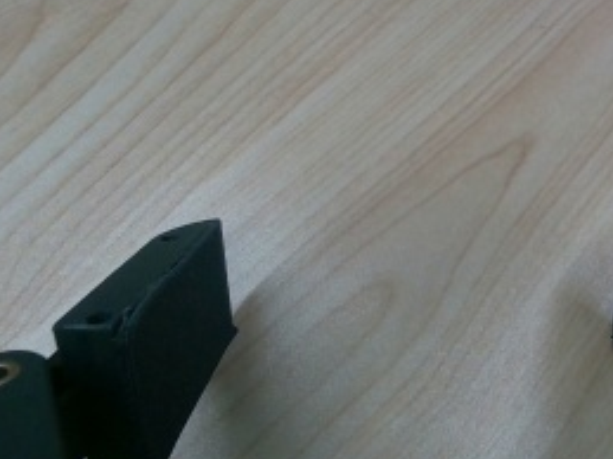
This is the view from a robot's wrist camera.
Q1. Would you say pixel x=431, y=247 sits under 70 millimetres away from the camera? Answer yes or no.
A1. No.

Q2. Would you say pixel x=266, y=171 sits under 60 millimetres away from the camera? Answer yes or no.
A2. No.

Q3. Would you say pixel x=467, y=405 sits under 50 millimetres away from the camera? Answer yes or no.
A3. No.

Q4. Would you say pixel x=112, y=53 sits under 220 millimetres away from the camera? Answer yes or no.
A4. Yes.

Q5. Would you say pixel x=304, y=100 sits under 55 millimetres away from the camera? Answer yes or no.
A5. No.

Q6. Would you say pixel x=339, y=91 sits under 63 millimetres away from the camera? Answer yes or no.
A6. No.

